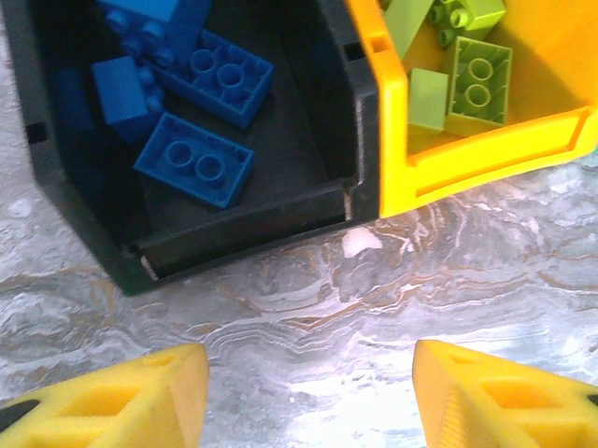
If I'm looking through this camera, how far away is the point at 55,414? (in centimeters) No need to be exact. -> About 6 cm.
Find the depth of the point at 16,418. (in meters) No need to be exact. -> About 0.06 m.
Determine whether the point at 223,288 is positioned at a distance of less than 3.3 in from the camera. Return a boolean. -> False
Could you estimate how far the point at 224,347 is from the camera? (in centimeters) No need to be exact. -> About 19 cm.
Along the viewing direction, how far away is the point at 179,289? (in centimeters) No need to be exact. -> About 19 cm.
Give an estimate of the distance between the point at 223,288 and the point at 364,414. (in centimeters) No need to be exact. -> About 10 cm.
